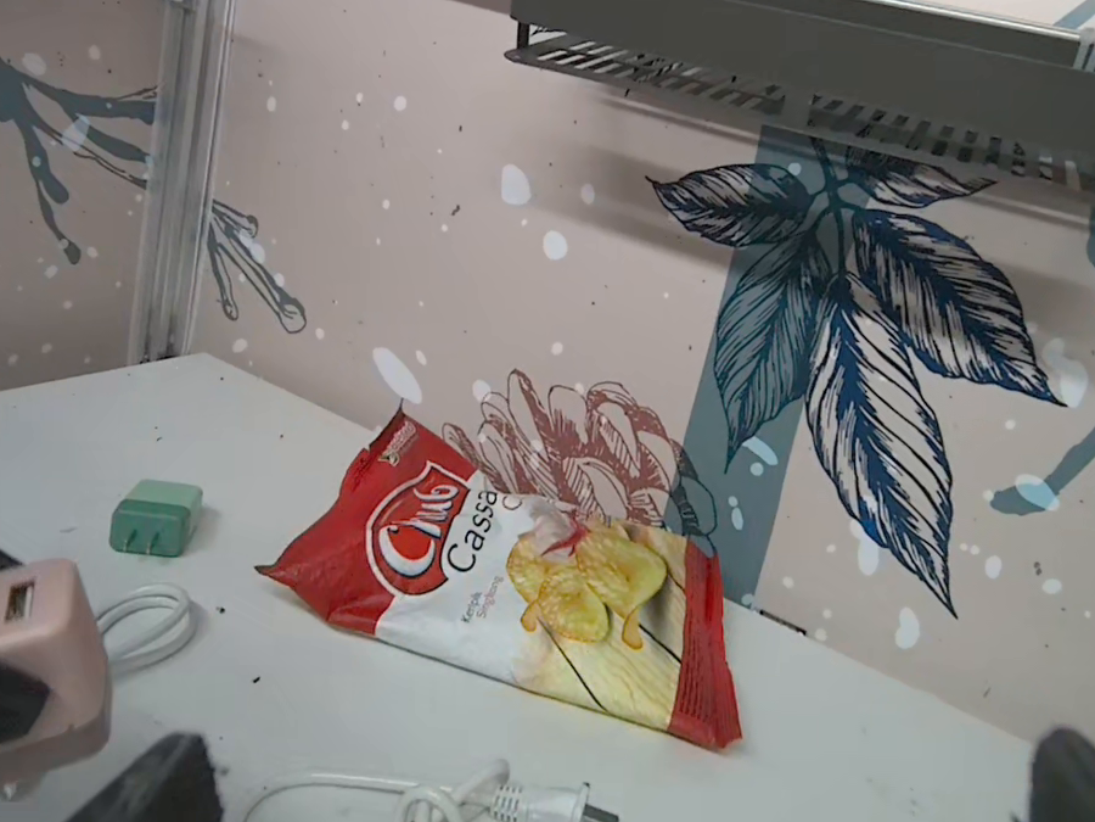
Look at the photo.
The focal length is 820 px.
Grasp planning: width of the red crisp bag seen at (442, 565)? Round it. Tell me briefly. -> For the red crisp bag seen at (442, 565), the width is 11 centimeters.
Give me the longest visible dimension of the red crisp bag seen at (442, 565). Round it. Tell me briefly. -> A ruler laid along the red crisp bag seen at (442, 565) would read about 27 centimeters.
